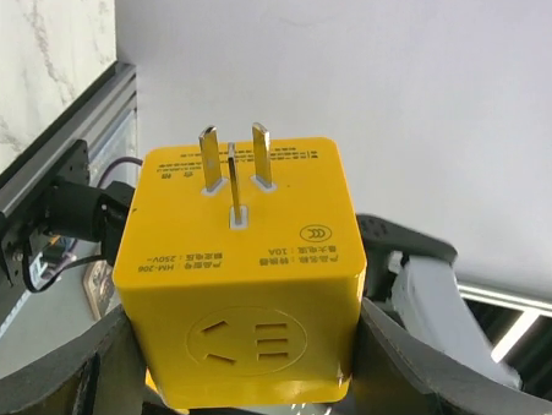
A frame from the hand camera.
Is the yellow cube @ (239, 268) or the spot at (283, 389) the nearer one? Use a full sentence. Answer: When the yellow cube @ (239, 268) and the spot at (283, 389) are compared by distance to the camera, the closer is the yellow cube @ (239, 268).
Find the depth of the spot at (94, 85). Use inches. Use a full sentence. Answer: The picture puts the spot at (94, 85) at a depth of 26 in.
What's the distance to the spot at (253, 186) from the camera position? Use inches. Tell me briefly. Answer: The depth of the spot at (253, 186) is 5 in.
